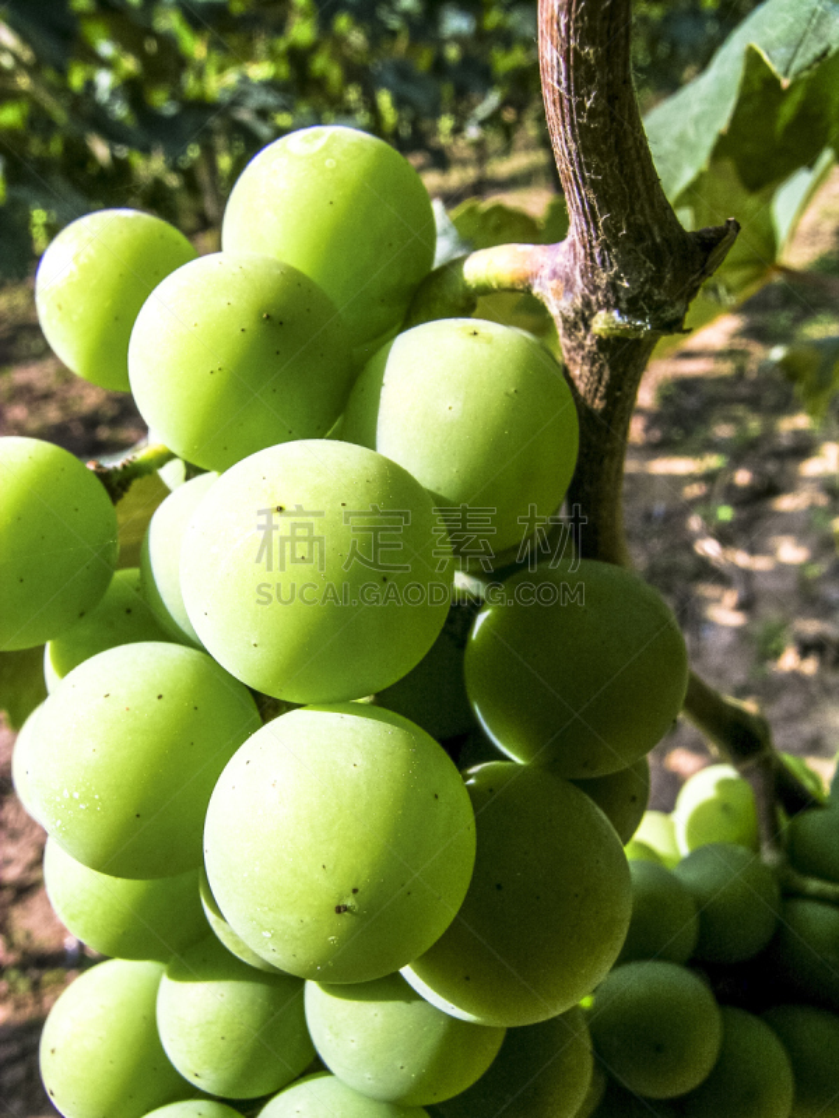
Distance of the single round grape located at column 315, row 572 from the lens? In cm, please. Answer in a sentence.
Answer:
The depth of the single round grape located at column 315, row 572 is 9.1 centimeters.
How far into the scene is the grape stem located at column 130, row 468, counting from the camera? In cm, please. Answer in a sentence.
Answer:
The camera sees the grape stem located at column 130, row 468 at a depth of 12.2 centimeters.
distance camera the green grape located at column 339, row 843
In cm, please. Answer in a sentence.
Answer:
From where the picture was taken, the green grape located at column 339, row 843 is about 8.9 centimeters away.
